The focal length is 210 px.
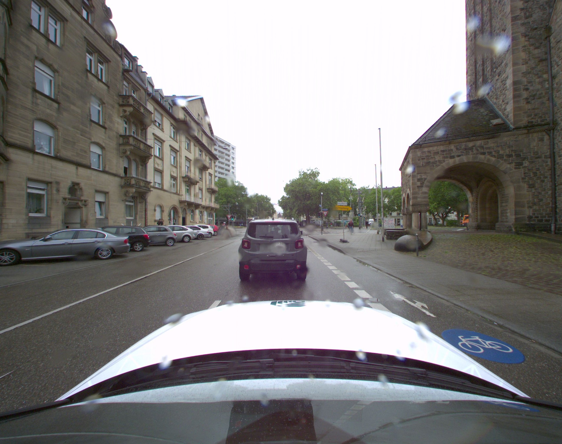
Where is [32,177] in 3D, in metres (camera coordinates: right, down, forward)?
(-14.52, -2.47, 12.09)

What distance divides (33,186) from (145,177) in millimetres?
10011

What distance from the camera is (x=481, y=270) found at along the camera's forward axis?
6268 mm

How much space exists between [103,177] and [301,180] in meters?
60.7

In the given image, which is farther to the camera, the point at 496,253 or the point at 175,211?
the point at 175,211

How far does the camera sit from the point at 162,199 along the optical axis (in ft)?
83.1

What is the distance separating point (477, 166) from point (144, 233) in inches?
903

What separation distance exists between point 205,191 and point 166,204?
45.4ft

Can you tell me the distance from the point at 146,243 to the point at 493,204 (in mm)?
25399

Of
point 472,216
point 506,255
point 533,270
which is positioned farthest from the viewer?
point 472,216

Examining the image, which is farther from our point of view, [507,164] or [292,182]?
[292,182]

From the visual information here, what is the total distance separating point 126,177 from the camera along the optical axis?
65.2ft

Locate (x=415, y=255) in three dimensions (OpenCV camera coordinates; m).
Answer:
(5.56, 1.44, 8.93)

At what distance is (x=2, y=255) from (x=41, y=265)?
1147 millimetres

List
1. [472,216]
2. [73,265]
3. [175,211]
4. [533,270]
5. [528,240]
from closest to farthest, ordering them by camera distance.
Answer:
1. [533,270]
2. [73,265]
3. [528,240]
4. [472,216]
5. [175,211]

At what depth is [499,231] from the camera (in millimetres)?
14469

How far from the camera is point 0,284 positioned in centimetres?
583

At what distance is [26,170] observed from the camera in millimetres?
11805

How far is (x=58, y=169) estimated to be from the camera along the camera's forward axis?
44.4 ft

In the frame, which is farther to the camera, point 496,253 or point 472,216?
point 472,216

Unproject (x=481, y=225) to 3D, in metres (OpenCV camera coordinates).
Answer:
(16.13, 0.39, 17.28)

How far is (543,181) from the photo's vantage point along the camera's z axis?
40.8 ft

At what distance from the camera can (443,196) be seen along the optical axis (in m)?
58.7
